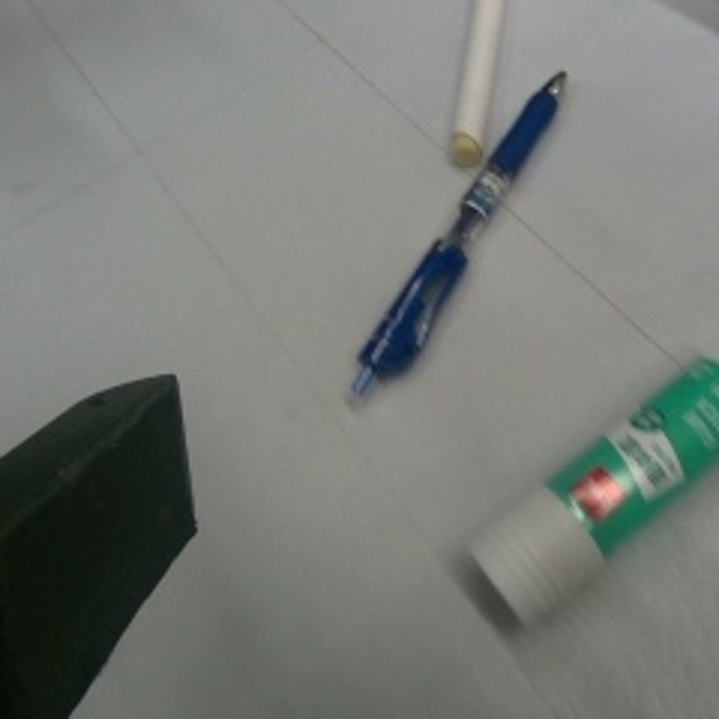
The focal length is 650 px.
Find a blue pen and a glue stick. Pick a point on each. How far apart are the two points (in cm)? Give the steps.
Blue pen: pixel (456, 244), depth ≈ 21.7 cm
Glue stick: pixel (630, 468), depth ≈ 16.1 cm
Difference in the image plane ≈ 7.8 cm
Depth difference = 21.7 - 16.1 = 5.6 cm
Straight-line distance = √(difference in the image plane² + depth difference²) = √(7.8² + 5.6²) = 9.6 cm
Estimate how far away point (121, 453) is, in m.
0.072
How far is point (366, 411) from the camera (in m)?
0.205
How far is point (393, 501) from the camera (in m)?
0.192
